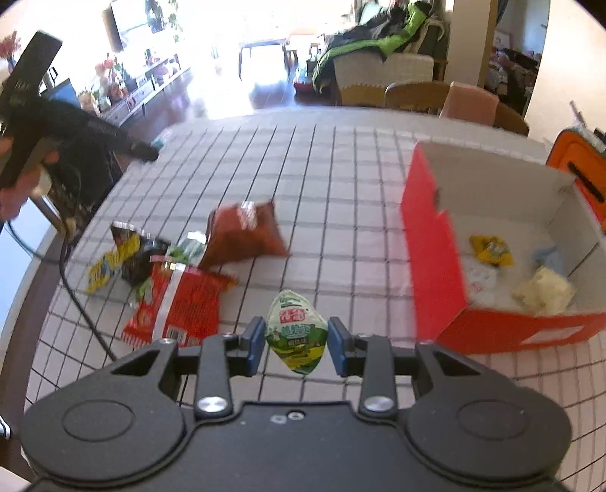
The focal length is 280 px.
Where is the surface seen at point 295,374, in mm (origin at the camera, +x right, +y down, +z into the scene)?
(-2, 109, 249)

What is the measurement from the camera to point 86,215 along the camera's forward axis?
0.89 metres

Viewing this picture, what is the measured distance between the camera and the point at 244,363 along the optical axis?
0.09m

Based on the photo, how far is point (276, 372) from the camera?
250mm

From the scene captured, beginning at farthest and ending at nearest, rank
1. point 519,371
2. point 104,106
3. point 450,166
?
point 104,106 → point 450,166 → point 519,371

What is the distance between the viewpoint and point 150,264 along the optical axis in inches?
12.14

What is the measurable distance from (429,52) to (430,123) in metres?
1.58

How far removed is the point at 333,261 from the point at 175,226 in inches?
8.94

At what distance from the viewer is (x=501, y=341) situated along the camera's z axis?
7.90 inches

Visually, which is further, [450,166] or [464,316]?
[450,166]

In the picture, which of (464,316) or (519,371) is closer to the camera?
(464,316)

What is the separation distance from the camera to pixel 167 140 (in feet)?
1.76

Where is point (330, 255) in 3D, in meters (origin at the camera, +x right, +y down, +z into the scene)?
(0.037, -0.003, 0.326)

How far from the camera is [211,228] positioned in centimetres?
30.3

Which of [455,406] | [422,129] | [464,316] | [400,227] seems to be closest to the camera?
[455,406]

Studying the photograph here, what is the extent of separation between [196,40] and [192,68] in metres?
0.55

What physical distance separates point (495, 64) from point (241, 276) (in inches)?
143.86

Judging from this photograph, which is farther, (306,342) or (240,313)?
(240,313)

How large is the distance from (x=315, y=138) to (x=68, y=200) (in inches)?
38.67

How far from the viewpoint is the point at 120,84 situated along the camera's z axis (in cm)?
203.9

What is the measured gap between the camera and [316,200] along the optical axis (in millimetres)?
380

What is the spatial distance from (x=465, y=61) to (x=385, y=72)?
672 millimetres

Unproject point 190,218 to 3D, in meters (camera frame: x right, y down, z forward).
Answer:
(-0.154, -0.057, 0.381)
